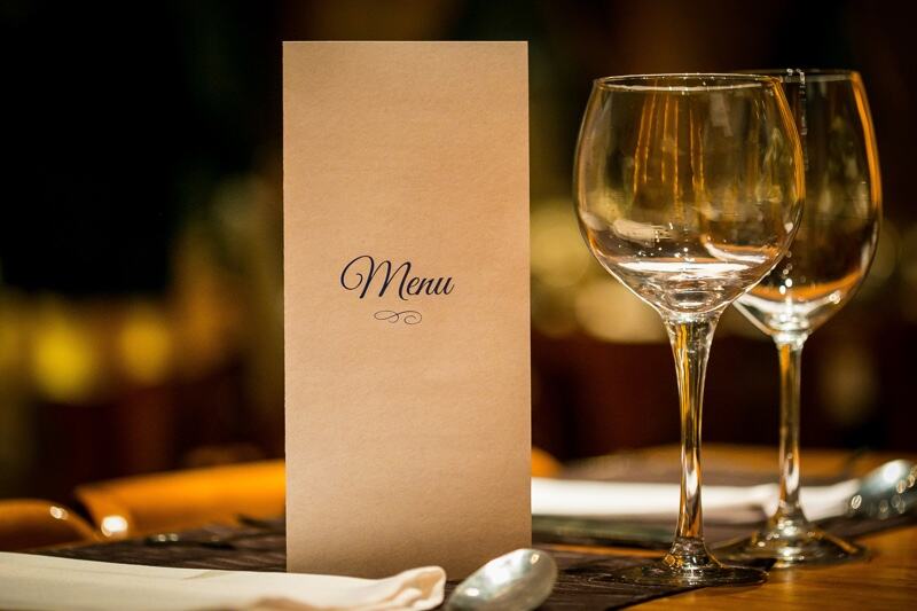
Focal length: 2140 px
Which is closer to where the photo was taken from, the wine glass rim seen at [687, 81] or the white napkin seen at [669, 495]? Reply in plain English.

The wine glass rim seen at [687, 81] and the white napkin seen at [669, 495] differ in depth, and the closer of them is the wine glass rim.

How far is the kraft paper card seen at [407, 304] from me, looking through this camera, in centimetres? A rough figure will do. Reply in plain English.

The camera sees the kraft paper card seen at [407, 304] at a depth of 85 centimeters.

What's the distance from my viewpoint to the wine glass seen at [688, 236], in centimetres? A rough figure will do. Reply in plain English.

The wine glass seen at [688, 236] is at a depth of 82 centimeters.

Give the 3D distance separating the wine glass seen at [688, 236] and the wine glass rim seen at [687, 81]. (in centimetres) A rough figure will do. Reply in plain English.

Going straight from the wine glass seen at [688, 236] to the wine glass rim seen at [687, 81] covers 6 centimeters.

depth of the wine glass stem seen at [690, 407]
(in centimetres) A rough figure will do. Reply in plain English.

The wine glass stem seen at [690, 407] lies at roughly 85 centimeters from the camera.

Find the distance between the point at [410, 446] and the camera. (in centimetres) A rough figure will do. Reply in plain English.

The point at [410, 446] has a depth from the camera of 85 centimeters.

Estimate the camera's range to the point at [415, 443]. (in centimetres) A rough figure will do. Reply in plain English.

Relative to the camera, the point at [415, 443] sits at a depth of 85 centimeters.

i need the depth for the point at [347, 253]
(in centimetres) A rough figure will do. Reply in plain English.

By my estimate, the point at [347, 253] is 85 centimeters from the camera.

